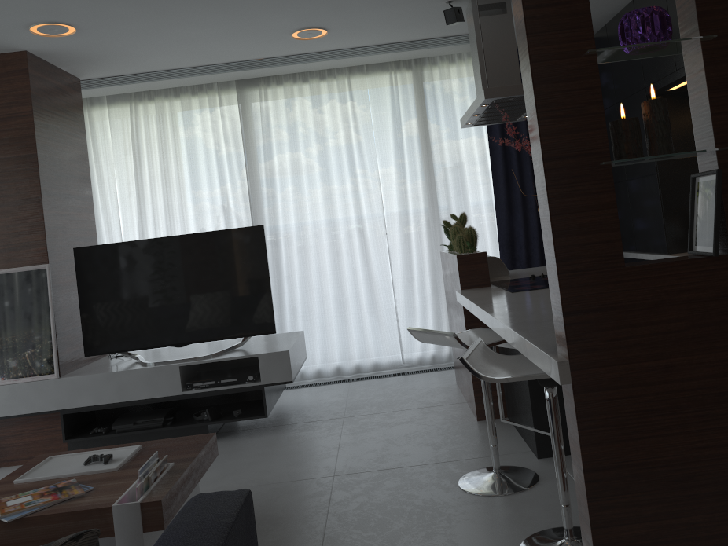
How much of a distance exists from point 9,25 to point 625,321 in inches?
145

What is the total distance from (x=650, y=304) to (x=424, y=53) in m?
4.13

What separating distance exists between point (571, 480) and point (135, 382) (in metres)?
2.63

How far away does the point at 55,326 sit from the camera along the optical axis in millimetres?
4382

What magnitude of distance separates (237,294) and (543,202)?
299 cm

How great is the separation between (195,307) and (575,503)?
2.66 m

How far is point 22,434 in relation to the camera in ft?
14.5

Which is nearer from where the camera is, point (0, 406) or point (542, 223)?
point (542, 223)

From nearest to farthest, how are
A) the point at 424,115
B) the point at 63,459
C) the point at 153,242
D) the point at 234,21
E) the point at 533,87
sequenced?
the point at 533,87 < the point at 63,459 < the point at 234,21 < the point at 153,242 < the point at 424,115

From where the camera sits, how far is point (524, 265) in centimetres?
571

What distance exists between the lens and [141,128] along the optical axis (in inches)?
230

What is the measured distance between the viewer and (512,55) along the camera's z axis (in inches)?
167

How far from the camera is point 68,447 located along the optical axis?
442 centimetres

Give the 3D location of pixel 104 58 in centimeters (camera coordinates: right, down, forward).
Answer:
(-176, -146, 465)

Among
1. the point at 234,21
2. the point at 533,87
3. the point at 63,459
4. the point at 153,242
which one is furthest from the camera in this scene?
the point at 153,242

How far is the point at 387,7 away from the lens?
4.24 meters

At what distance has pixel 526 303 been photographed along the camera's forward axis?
305cm

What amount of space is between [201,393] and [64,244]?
1367 mm

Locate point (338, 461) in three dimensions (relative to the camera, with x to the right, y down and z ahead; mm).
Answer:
(-130, 968, 3693)

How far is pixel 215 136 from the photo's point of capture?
18.9 ft

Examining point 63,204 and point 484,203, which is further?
point 484,203

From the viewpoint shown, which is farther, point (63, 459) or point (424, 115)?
point (424, 115)

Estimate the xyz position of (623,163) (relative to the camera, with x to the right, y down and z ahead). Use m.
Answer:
(0.70, -0.29, 1.83)
